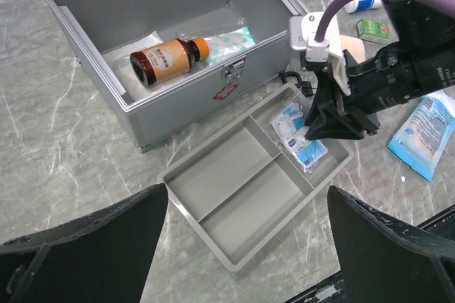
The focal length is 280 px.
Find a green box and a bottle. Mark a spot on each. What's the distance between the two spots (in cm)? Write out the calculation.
Green box: pixel (373, 29), depth ~ 51.8 cm
Bottle: pixel (165, 60), depth ~ 34.9 cm
Offset in the image plane ~ 34.8 cm
Depth offset = 51.8 - 34.9 = 16.9 cm
Total distance = sqrt(offset in the image plane**2 + depth offset**2) = sqrt(34.8**2 + 16.9**2) = 38.7 cm
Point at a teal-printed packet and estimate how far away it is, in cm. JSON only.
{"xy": [419, 141], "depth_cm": 47.4}
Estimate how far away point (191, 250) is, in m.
0.343
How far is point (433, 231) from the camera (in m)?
0.439
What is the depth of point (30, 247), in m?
0.068
